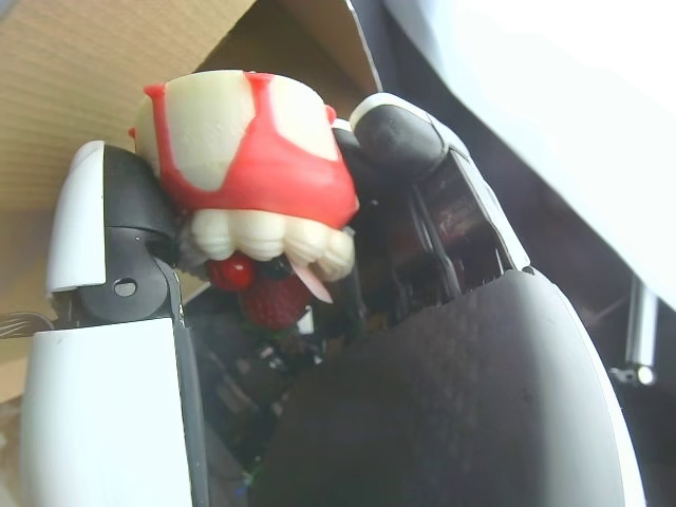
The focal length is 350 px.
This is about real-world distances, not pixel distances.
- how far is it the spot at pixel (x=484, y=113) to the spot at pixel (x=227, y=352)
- about 2.55 m
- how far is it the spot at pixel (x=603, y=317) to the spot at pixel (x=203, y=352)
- about 2.71 m
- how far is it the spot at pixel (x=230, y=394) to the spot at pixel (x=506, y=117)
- about 2.61 m
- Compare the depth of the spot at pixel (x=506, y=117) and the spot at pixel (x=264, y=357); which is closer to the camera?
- the spot at pixel (x=506, y=117)
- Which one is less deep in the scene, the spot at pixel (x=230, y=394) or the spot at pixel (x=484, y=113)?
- the spot at pixel (x=484, y=113)
